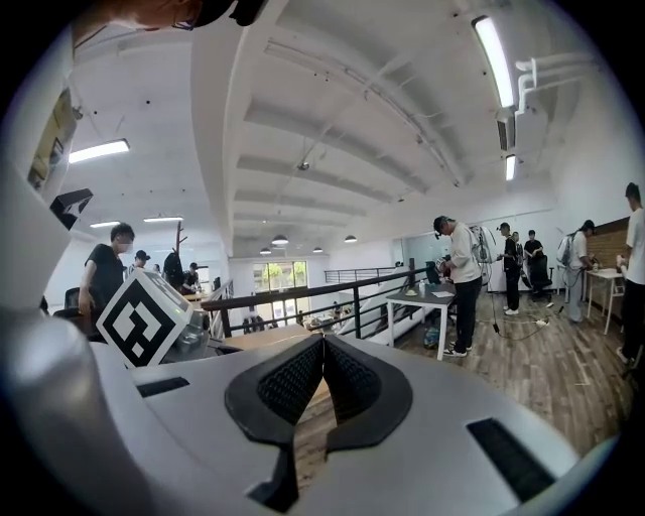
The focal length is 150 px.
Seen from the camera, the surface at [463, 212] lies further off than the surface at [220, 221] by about one hundred twenty-seven centimetres.
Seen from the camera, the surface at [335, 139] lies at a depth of two hundred forty centimetres.
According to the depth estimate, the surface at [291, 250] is five hundred seventy-eight centimetres from the camera.
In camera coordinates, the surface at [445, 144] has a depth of two hundred nine centimetres.
